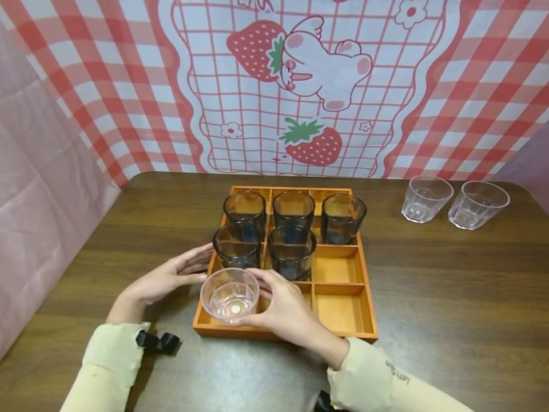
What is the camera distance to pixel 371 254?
0.554 metres

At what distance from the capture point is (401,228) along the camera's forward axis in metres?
0.601

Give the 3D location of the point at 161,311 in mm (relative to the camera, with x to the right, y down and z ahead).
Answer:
(-190, 198, 472)

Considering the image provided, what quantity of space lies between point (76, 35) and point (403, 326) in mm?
767

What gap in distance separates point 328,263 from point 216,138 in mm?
397

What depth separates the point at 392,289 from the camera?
0.498 metres

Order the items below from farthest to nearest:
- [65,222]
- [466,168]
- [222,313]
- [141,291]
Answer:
[466,168] > [65,222] > [222,313] > [141,291]

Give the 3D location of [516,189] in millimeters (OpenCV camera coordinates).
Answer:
(596, -44, 675)

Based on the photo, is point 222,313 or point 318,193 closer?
point 222,313

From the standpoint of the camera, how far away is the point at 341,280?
20.00 inches

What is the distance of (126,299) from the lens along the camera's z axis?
15.99 inches

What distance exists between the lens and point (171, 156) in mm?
705

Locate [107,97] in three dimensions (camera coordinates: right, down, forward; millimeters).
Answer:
(-340, -244, 571)

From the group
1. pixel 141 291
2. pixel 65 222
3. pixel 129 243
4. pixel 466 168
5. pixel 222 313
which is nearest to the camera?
pixel 141 291

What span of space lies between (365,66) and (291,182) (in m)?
0.351

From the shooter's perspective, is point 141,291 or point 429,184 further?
point 429,184

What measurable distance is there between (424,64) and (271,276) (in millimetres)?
467

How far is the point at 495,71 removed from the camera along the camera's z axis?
484 mm

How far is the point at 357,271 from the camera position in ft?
1.704

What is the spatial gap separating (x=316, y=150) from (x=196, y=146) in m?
0.289

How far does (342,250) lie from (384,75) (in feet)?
1.168

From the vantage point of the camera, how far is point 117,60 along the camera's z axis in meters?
0.513
